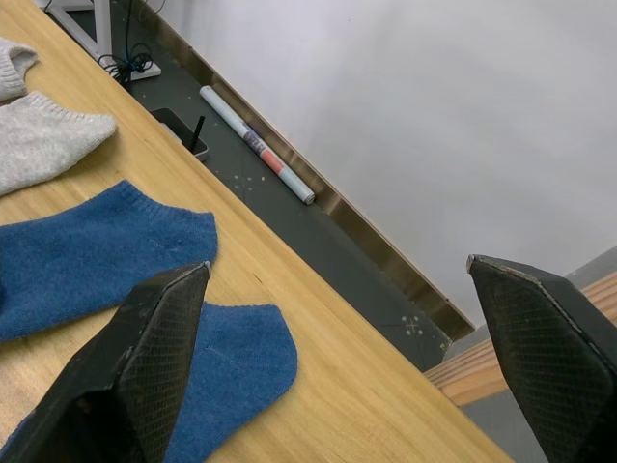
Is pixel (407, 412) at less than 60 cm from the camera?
yes
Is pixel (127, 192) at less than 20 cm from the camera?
no
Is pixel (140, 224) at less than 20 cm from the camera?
no
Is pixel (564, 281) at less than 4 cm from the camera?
no
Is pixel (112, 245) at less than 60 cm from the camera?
yes
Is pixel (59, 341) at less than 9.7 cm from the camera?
no
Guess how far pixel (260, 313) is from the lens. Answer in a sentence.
Pixel (260, 313) sits about 27.3 cm away.
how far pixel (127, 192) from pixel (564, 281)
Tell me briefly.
approx 29.4 cm
